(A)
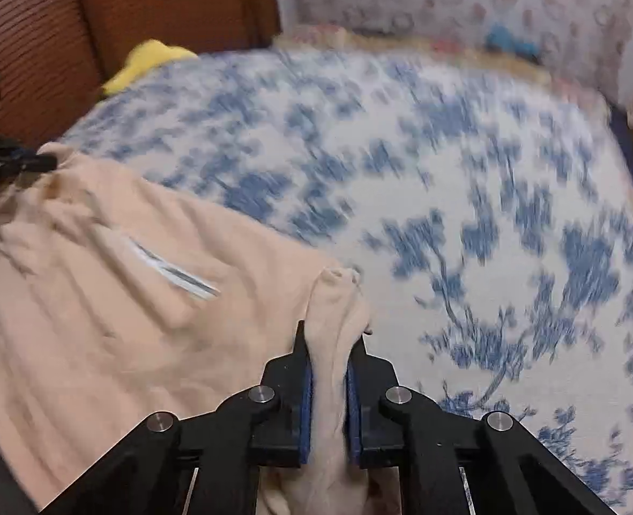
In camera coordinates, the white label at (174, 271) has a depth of 163 mm.
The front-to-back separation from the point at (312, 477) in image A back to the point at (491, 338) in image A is 54 mm.
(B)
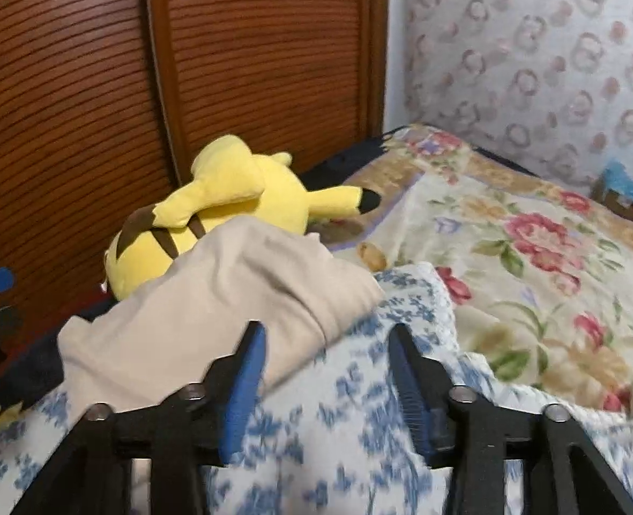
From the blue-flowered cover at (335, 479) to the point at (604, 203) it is 1693 mm.
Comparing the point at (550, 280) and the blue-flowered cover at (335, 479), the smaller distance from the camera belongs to the blue-flowered cover at (335, 479).
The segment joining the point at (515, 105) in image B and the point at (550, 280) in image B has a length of 1278 mm.
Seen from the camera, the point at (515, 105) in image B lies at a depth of 1416 mm.
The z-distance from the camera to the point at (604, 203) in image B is 1113 mm.
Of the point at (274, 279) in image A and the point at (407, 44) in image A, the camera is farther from the point at (407, 44) in image A.
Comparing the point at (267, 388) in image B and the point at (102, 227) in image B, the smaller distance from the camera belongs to the point at (267, 388) in image B.
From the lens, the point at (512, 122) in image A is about 245 mm away.
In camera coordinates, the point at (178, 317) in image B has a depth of 242 mm.
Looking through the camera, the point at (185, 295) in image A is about 151 mm away.
